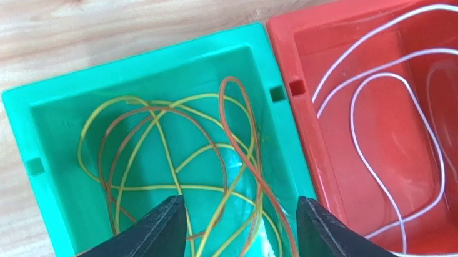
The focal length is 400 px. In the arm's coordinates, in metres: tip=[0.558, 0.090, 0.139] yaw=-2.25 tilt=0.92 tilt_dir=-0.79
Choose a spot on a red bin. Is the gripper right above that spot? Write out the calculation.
Red bin: pixel (298, 39)
Spot straight below the gripper: (218, 192)
Error right in the image ≈ 0.038 m
Error up in the image ≈ 0.081 m
Image right, in the arm's axes = (cos(yaw), sin(yaw)) = (cos(-2.25), sin(-2.25)) = (-0.628, -0.778)
Image up, in the arm's axes = (-sin(yaw), cos(yaw)) = (0.778, -0.628)
Move = error right × image right + error up × image up = 0.038 × (-0.628, -0.778) + 0.081 × (0.778, -0.628) = (0.039, -0.080) m
Goal = tip + move = (0.558, 0.090) + (0.039, -0.080) = (0.597, 0.010) m
Length of the move = √(0.039² + (-0.080)²) = 0.089 m
Lined up (within 0.02 m)? 0.089 ≥ 0.02, so no
